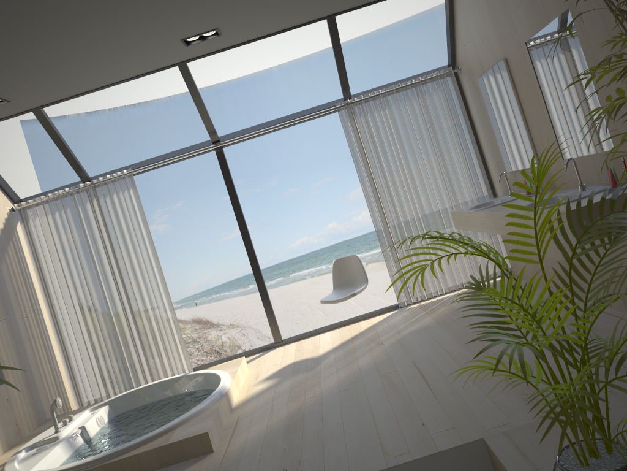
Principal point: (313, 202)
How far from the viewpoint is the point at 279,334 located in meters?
5.35

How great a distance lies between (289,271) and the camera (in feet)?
51.1

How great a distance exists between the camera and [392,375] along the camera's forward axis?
351 cm

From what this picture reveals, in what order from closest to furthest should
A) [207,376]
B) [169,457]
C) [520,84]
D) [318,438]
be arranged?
[318,438] < [169,457] < [520,84] < [207,376]

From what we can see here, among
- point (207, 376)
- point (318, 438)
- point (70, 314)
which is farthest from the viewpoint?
point (70, 314)

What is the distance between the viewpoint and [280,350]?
516 centimetres

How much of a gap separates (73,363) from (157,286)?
1.10 meters

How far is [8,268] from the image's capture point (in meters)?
4.90

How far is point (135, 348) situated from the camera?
5.29 m

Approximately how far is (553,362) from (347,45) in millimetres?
13652

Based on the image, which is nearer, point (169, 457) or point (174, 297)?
point (169, 457)

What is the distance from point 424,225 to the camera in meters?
5.29

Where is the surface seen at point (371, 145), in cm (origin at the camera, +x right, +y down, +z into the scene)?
(57, -56, 530)

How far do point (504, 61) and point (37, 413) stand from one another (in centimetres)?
485

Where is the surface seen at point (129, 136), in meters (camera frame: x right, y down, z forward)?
(-5.06, -1.83, 14.91)

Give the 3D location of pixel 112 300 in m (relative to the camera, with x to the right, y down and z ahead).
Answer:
(-1.95, 0.94, 5.27)

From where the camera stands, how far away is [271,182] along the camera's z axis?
51.4 feet

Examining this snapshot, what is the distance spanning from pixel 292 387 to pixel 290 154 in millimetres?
12089

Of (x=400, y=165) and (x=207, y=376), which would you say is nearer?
(x=207, y=376)

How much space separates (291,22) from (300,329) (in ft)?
39.7

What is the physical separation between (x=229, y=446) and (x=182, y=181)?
1265 centimetres

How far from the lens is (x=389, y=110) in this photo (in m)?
5.30
